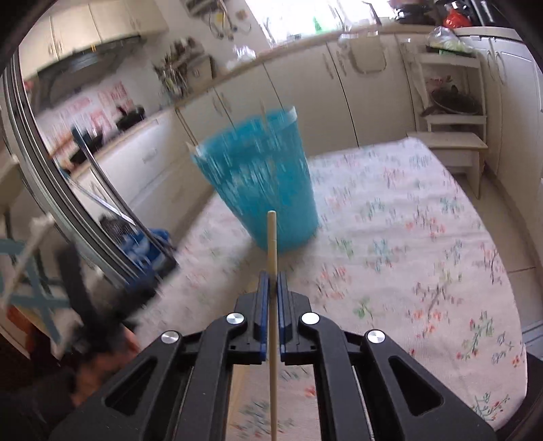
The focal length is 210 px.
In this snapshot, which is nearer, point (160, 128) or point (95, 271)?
point (95, 271)

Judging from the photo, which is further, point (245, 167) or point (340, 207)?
point (340, 207)

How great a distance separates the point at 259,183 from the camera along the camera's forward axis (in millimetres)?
206

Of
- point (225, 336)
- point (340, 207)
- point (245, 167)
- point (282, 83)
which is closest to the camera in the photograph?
point (225, 336)

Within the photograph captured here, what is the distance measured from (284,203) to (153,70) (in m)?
2.212

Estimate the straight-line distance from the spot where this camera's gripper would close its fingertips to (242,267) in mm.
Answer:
164

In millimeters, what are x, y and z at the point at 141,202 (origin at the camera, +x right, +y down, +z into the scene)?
(-776, -149, 1053)

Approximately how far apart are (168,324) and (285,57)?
1212mm

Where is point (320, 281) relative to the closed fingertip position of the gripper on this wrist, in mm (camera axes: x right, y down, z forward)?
(52, 24, 94)

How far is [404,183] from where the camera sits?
275 mm

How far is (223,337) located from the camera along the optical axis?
67 millimetres

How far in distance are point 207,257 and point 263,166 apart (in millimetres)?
201

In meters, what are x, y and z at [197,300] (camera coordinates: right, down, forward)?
(-0.107, 0.103, 0.269)

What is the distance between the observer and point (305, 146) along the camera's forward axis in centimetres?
121.4

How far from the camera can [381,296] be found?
0.178m

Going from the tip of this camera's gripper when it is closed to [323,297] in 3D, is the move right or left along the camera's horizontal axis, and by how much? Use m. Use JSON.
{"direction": "right", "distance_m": 0.052}

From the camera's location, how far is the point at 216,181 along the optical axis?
21.1 centimetres

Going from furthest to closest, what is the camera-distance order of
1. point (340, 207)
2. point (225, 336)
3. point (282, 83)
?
point (282, 83) → point (340, 207) → point (225, 336)

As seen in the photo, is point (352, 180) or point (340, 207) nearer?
point (340, 207)

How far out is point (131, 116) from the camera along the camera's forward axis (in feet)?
3.609

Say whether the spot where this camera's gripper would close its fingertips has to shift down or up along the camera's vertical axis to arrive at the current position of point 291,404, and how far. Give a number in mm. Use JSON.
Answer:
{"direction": "down", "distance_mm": 116}

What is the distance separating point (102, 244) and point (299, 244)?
1.901 feet

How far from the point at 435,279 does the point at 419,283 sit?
0.063ft

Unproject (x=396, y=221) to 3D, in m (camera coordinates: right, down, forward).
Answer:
(0.158, -0.007, 0.234)

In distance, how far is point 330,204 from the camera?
313mm

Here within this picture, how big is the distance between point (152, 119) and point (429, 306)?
5.060 ft

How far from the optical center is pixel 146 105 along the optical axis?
146.3 cm
